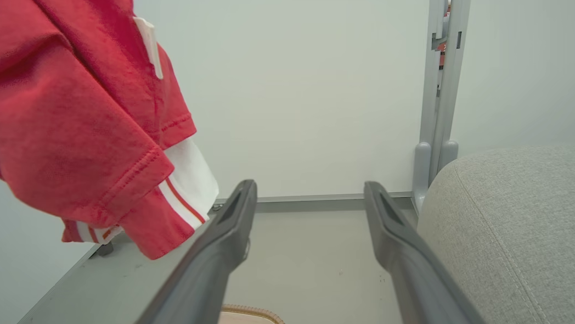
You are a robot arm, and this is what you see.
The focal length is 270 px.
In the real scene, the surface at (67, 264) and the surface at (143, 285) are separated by 0.190 meters, point to point.
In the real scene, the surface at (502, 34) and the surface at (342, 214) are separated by 0.586 meters, point to point.
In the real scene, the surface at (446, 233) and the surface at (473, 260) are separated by 0.064 meters, point to point.
